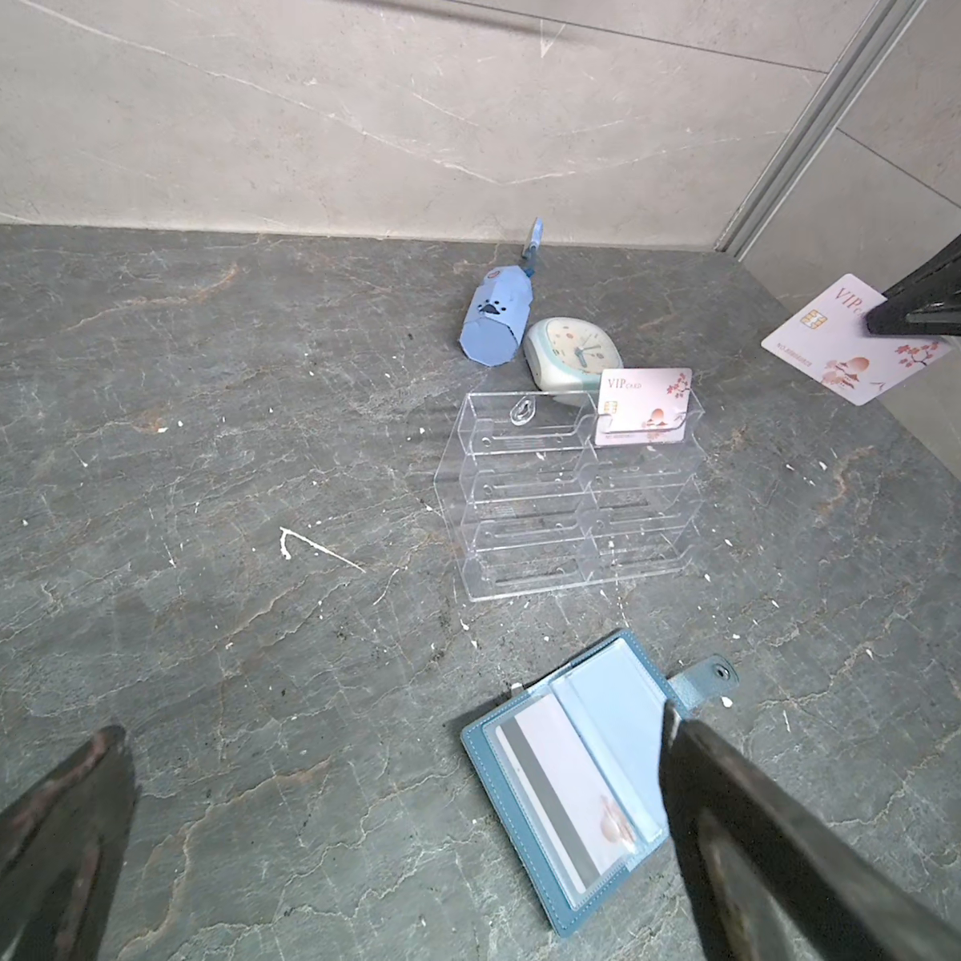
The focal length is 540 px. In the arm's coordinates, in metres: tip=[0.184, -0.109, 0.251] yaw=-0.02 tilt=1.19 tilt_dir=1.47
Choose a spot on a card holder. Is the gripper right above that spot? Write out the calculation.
Card holder: pixel (589, 712)
Going straight down, the gripper lands at: (310, 893)
Gap right in the image ≈ 0.172 m
Gap up in the image ≈ 0.088 m
Image right, in the arm's axes = (cos(yaw), sin(yaw)) = (cos(-0.02), sin(-0.02)) = (1.000, -0.020)
Image up, in the arm's axes = (-sin(yaw), cos(yaw)) = (0.020, 1.000)
Move = gap right · image right + gap up · image up = 0.172 · (1.000, -0.020) + 0.088 · (0.020, 1.000) = (0.174, 0.085) m
Goal = tip + move = (0.184, -0.109) + (0.174, 0.085) = (0.358, -0.024) m
Length of the move = √(0.174² + 0.085²) = 0.194 m
Lined up (within 0.02 m)? 0.194 ≥ 0.02, so no
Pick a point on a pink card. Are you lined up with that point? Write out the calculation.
Pink card: pixel (641, 402)
Going straight down, the gripper lands at: (310, 893)
Gap right in the image ≈ 0.224 m
Gap up in the image ≈ 0.282 m
Image right, in the arm's axes = (cos(yaw), sin(yaw)) = (cos(-0.02), sin(-0.02)) = (1.000, -0.020)
Image up, in the arm's axes = (-sin(yaw), cos(yaw)) = (0.020, 1.000)
Move = gap right · image right + gap up · image up = 0.224 · (1.000, -0.020) + 0.282 · (0.020, 1.000) = (0.230, 0.278) m
Goal = tip + move = (0.184, -0.109) + (0.230, 0.278) = (0.414, 0.169) m
Length of the move = √(0.230² + 0.278²) = 0.361 m
Lined up (within 0.02 m)? 0.361 ≥ 0.02, so no
